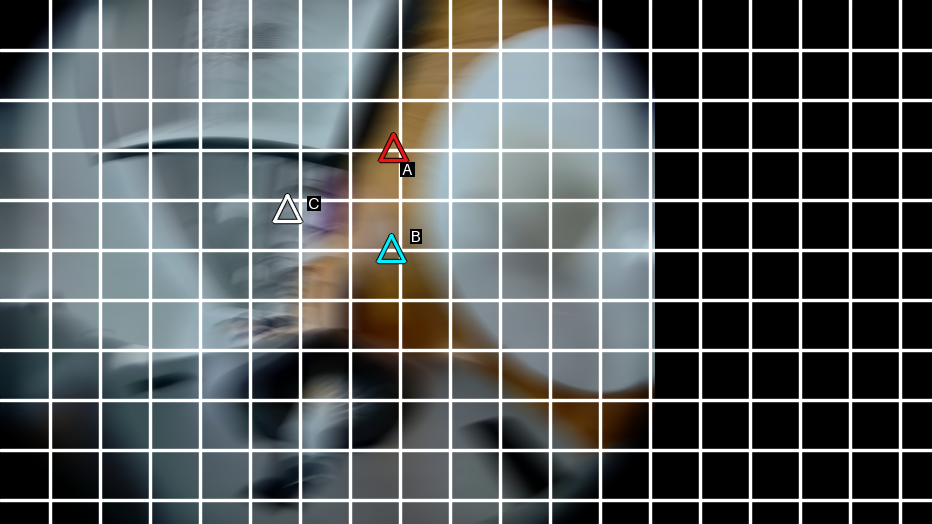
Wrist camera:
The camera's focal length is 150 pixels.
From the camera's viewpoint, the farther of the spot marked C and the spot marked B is the spot marked C.
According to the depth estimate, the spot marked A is 0.144 meters from the camera.
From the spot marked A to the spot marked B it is 0.114 meters.
